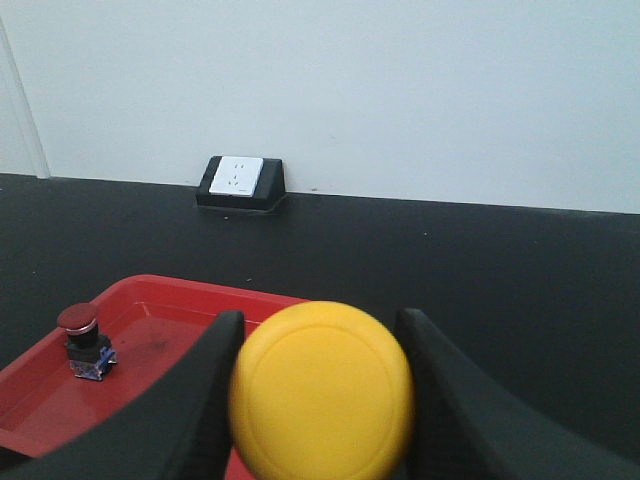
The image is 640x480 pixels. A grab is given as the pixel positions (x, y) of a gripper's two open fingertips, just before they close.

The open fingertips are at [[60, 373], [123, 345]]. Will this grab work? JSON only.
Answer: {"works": false, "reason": "misses"}

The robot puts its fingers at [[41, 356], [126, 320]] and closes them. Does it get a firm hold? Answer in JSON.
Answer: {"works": true}

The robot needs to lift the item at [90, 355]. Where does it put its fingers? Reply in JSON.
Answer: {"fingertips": [[54, 348], [115, 326]]}

